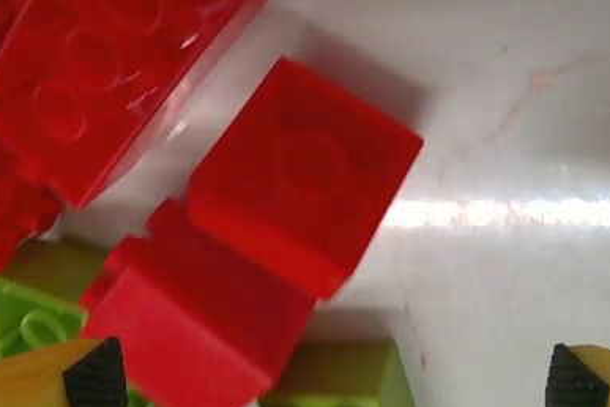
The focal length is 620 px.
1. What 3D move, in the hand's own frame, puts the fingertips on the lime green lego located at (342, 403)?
Right 0.2 cm, down 4.1 cm, forward 2.9 cm
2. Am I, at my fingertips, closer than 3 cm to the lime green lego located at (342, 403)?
No
